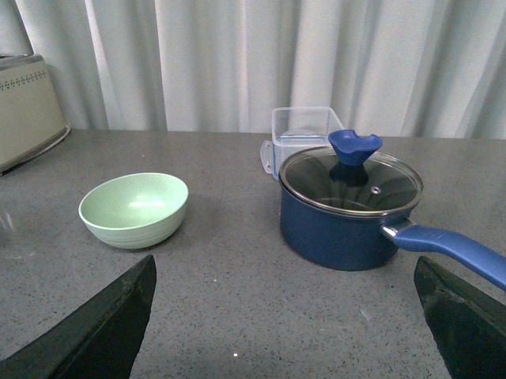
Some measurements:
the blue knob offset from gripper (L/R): right 4in
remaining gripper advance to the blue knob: 10in
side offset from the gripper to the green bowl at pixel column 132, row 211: left 7in
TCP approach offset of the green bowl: 12in
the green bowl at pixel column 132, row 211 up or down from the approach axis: down
